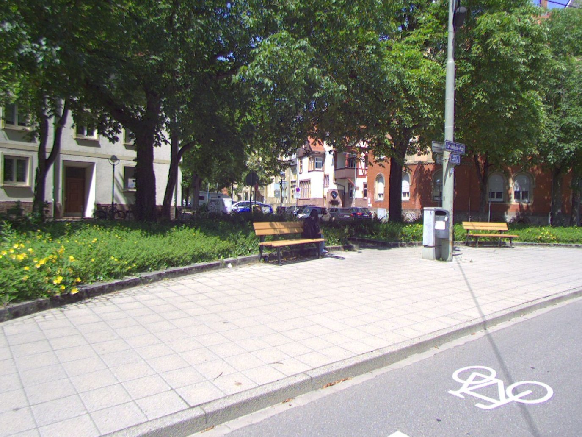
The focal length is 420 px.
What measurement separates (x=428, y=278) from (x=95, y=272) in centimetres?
578

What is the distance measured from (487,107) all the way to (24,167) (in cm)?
2379

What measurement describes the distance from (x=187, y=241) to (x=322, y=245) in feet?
11.3

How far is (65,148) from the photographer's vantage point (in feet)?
81.5

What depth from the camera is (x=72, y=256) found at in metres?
5.52

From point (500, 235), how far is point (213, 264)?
12.1 metres

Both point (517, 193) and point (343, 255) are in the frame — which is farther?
point (517, 193)

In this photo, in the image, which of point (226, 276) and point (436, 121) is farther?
point (436, 121)

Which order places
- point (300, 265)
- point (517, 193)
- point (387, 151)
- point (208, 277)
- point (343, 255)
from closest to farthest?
point (208, 277) < point (300, 265) < point (343, 255) < point (387, 151) < point (517, 193)

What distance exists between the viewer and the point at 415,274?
850 cm

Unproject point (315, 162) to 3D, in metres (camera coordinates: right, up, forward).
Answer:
(3.51, 7.74, 60.62)

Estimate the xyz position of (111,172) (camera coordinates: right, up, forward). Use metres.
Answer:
(-11.47, 2.84, 26.74)

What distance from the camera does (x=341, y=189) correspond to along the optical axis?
58.2 meters

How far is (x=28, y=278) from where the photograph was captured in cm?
477

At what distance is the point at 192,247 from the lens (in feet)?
25.7

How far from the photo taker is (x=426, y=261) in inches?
403

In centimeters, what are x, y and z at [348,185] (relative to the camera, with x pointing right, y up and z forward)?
(789, 435, 5742)

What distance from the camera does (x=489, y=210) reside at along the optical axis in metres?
35.9

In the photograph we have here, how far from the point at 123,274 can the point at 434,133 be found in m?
13.1

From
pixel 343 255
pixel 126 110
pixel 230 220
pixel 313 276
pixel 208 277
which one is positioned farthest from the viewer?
pixel 230 220

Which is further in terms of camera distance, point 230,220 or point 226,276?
point 230,220

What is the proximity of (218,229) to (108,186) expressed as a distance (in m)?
19.2

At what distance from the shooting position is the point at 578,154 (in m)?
19.2
